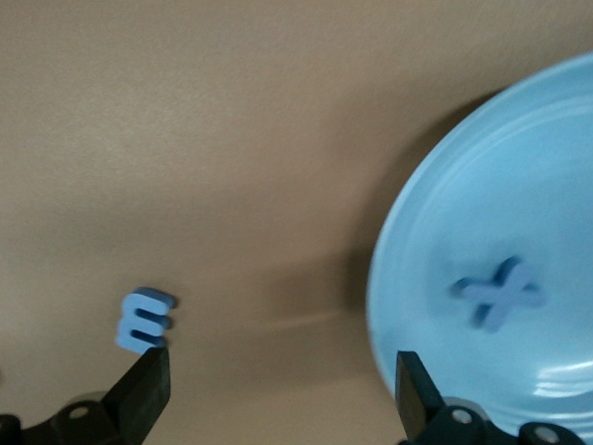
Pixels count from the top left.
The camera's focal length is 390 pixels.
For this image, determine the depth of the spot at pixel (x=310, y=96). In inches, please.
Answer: 6.8 inches from the camera.
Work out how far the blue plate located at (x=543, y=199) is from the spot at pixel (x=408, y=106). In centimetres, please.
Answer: Roughly 7.3 centimetres in a straight line.
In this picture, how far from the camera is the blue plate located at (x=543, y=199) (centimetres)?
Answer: I'd say 16.7 centimetres.
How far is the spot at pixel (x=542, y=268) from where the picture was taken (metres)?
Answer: About 0.176 metres from the camera.
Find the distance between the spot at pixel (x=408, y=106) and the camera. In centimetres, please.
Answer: Roughly 16.8 centimetres from the viewpoint.
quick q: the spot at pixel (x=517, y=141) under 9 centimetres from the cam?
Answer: nope
